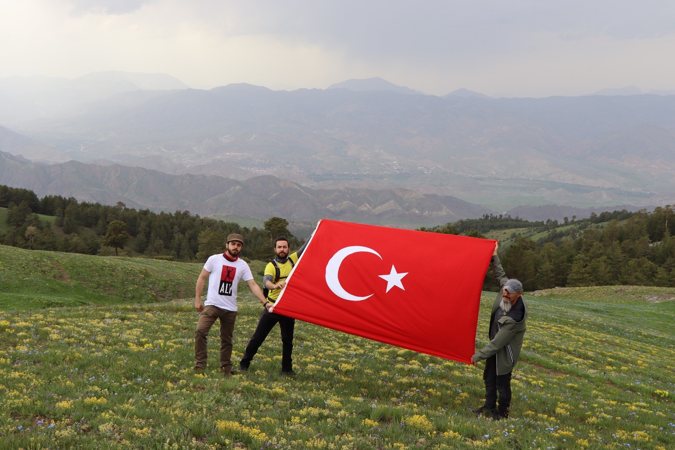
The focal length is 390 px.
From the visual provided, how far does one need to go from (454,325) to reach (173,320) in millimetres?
14162

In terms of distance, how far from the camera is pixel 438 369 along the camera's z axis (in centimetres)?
1518

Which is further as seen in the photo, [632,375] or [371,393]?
[632,375]

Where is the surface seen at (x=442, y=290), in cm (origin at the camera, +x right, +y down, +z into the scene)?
(309, 191, 1148)

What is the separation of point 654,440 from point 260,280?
6331cm

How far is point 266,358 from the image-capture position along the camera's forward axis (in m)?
13.6

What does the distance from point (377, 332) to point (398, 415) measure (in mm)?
2446

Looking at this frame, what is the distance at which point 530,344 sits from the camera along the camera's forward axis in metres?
22.0

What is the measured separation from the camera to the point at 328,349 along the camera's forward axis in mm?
16797

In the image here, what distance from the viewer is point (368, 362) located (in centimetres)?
1526

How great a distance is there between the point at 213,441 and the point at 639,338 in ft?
118

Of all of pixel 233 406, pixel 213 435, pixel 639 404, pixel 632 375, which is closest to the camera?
pixel 213 435

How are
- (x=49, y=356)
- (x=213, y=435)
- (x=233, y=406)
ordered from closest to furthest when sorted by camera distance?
(x=213, y=435)
(x=233, y=406)
(x=49, y=356)

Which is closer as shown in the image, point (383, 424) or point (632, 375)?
point (383, 424)

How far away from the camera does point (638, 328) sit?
35.7 metres

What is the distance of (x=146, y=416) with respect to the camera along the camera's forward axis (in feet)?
25.8

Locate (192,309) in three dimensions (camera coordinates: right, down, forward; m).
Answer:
(-9.00, 5.21, 24.23)

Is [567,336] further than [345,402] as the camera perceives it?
Yes

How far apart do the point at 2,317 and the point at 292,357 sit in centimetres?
1238

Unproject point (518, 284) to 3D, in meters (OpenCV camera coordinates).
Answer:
(4.56, 1.51, 9.88)

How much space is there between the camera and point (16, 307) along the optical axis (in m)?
27.9

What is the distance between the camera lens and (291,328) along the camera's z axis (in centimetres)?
1171

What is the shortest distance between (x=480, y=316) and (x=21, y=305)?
114ft
